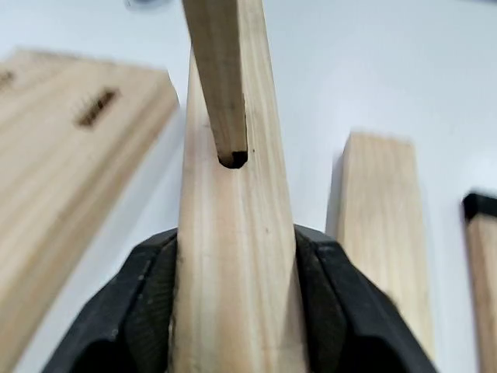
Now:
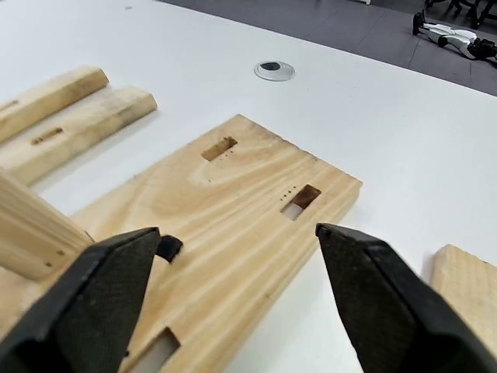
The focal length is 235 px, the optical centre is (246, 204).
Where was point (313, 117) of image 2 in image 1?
hidden
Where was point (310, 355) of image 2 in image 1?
hidden
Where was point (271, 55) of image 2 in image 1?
out of view
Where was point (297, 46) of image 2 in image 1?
out of view
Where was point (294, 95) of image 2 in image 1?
[178, 27]
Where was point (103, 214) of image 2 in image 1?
out of view
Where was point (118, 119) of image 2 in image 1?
out of view
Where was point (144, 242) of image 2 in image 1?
on the gripper
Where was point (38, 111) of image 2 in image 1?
out of view
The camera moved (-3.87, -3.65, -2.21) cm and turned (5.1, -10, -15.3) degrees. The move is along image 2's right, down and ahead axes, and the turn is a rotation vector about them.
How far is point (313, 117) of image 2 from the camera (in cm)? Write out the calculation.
Same point in image 1: hidden, so can't triangulate
Depth by eye ≈ 27.4 cm
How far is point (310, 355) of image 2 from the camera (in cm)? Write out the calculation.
Same point in image 1: hidden, so can't triangulate
Depth by eye ≈ 13.8 cm
